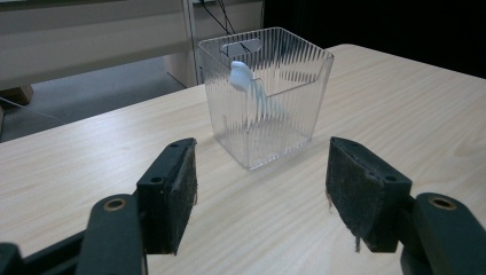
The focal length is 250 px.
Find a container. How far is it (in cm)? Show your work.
Pixel: (267, 69)
Endpoints: (261, 30), (283, 153)
Size in the image = √((283 − 261)² + (153 − 30)²) = 125 px
Physical size ≈ 14.4 cm
Distance = focal length × physical size ÷ size in the image = 250 × 14.4 ÷ 125 = 28.8 cm
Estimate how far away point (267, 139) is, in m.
0.252
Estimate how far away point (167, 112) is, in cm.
36.5
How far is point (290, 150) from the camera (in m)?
0.289
